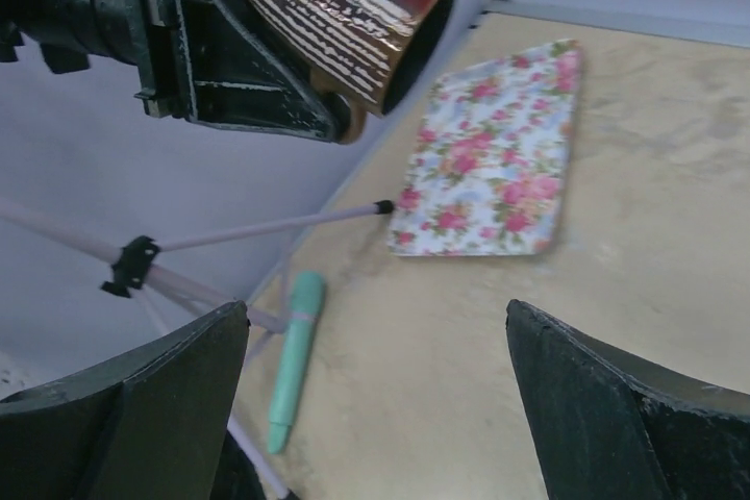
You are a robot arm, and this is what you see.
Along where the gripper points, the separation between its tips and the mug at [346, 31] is 11.8cm.
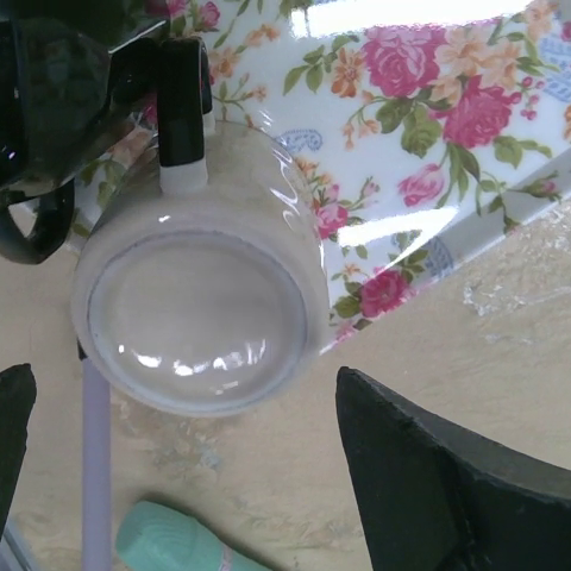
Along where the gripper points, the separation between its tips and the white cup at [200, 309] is 1.8cm.
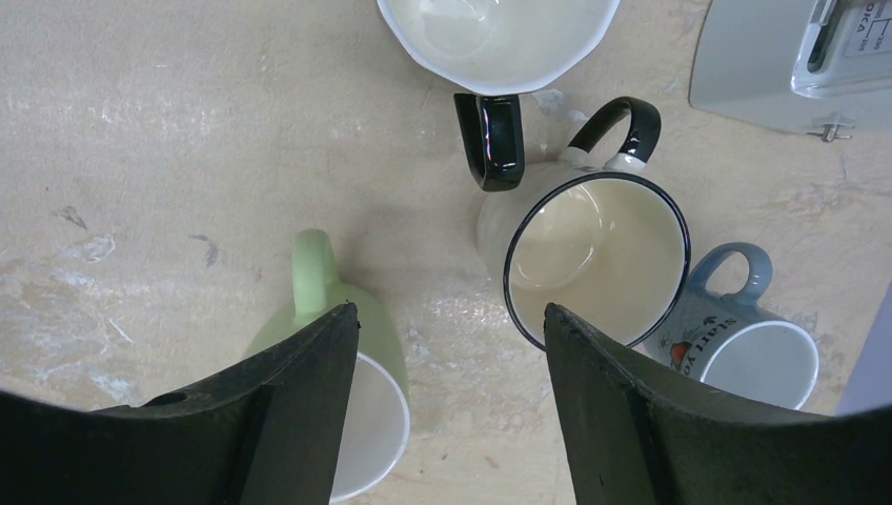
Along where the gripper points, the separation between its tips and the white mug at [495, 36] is 17.6cm.
